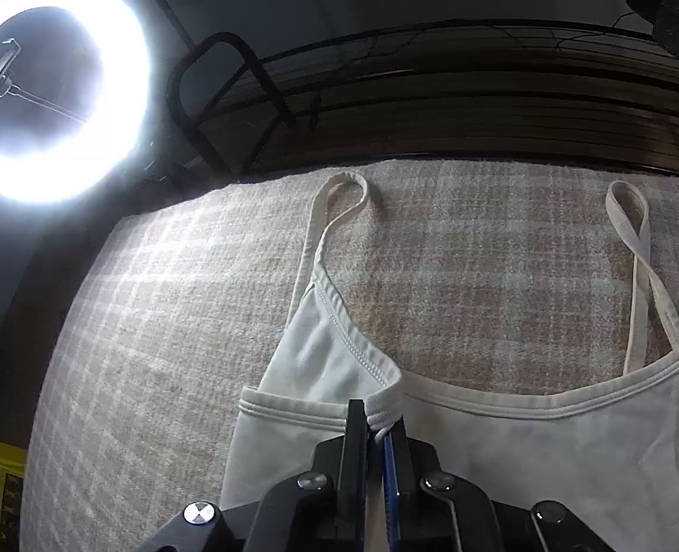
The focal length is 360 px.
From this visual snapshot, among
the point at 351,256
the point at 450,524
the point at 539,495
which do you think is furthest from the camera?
the point at 351,256

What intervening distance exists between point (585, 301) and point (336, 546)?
0.140 metres

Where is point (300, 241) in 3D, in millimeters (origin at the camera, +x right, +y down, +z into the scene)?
(-25, -22, 231)

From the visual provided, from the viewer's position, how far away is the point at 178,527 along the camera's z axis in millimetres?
58

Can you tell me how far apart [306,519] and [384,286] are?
0.128 m

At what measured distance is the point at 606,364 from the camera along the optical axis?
4.71 inches

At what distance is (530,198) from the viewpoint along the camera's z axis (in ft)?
0.577

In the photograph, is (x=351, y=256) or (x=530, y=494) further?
(x=351, y=256)

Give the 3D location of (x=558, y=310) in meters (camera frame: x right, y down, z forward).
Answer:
(0.095, 0.013, 0.139)

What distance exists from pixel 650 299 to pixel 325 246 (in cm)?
17.6

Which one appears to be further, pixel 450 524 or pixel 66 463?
pixel 66 463

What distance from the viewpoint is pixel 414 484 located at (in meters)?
0.074

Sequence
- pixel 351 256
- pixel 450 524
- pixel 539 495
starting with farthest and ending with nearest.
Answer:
pixel 351 256 → pixel 539 495 → pixel 450 524

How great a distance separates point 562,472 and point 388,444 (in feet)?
0.256

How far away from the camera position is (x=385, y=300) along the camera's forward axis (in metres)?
0.176

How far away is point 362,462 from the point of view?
0.282ft

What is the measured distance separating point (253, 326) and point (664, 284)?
0.223 meters

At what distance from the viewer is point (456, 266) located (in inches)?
6.74

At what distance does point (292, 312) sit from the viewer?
0.200 meters

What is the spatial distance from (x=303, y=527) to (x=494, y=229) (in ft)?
0.524

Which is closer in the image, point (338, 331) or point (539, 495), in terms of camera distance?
point (539, 495)

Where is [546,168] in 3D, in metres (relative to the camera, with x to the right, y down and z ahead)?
(0.118, -0.066, 0.183)

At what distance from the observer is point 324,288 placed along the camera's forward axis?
0.191 meters
